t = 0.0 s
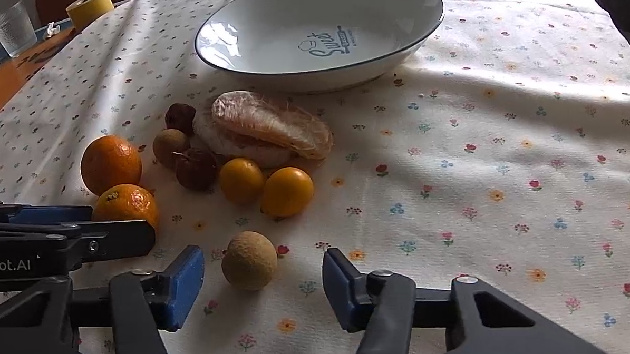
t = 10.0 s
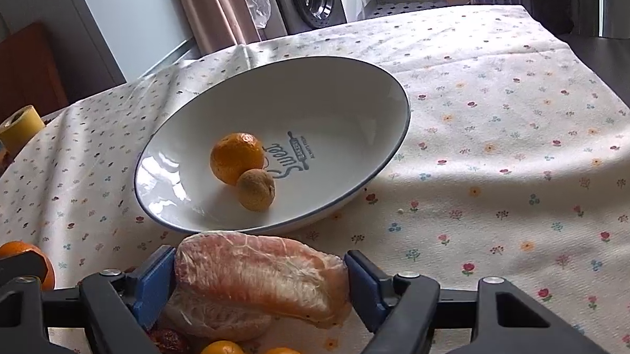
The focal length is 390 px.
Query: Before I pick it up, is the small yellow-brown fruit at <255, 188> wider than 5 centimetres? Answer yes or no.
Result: no
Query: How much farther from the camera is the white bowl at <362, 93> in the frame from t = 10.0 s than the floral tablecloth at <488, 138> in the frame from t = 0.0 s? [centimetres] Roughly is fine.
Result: 9 centimetres
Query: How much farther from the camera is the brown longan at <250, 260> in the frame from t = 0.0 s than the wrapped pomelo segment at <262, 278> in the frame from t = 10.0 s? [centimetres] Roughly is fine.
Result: 5 centimetres
